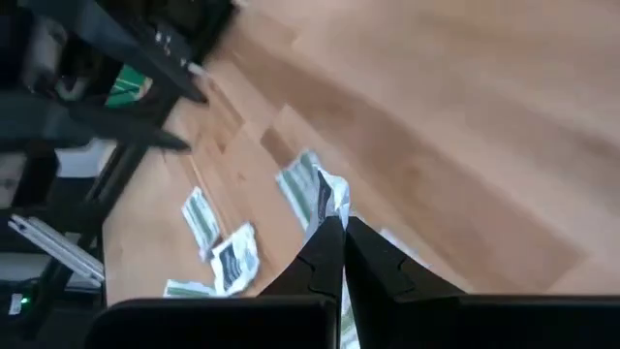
Find the difference in distance from the camera, pixel (440,15) versus pixel (470,179).
1.7in
Pixel (167,96) or pixel (279,24), farther from camera?
Pixel (167,96)
I'm wondering how far pixel (276,88) is from pixel (279,24).
3.4in
